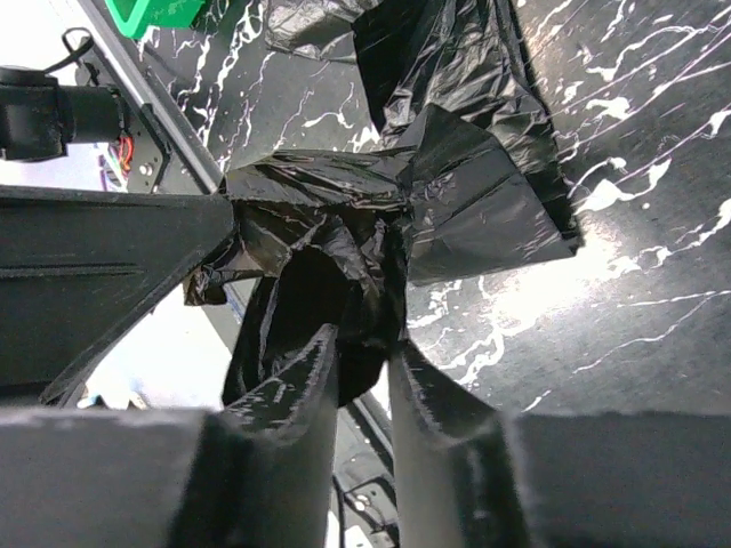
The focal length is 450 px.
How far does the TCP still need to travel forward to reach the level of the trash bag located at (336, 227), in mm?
about 28 mm

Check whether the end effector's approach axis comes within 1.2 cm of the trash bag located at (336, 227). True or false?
false

